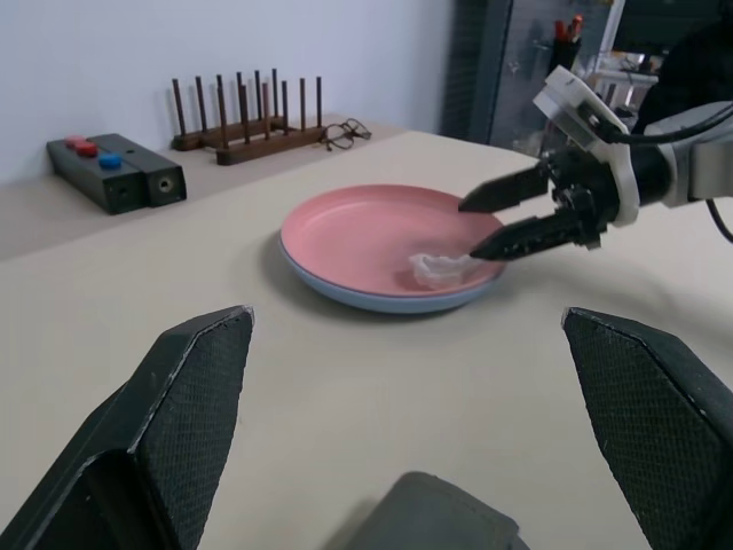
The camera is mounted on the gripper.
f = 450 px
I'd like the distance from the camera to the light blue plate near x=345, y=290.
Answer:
Approximately 12 inches
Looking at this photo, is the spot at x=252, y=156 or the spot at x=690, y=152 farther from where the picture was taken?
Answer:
The spot at x=252, y=156
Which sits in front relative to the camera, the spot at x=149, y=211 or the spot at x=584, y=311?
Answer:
The spot at x=584, y=311
